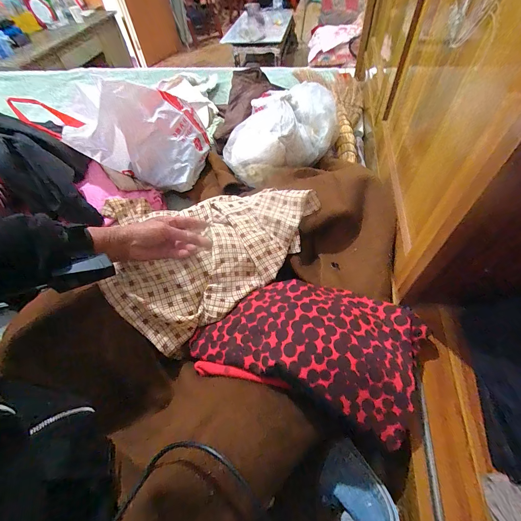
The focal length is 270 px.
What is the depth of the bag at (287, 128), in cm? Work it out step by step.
Edge pixels: (223, 157), (336, 112)
True size ≈ 31.8 cm
Size in the image = √((336 − 223)² + (157 − 112)²) = 122 px
Depth = focal length × true size / size in the image = 270 × 31.8 / 122 = 70.4 cm
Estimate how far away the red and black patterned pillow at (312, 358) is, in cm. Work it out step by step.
Edge pixels: (189, 341), (408, 430)
True size ≈ 36.1 cm
Size in the image = √((408 − 189)² + (430 − 341)²) = 236 px
Depth = focal length × true size / size in the image = 270 × 36.1 / 236 = 41.3 cm
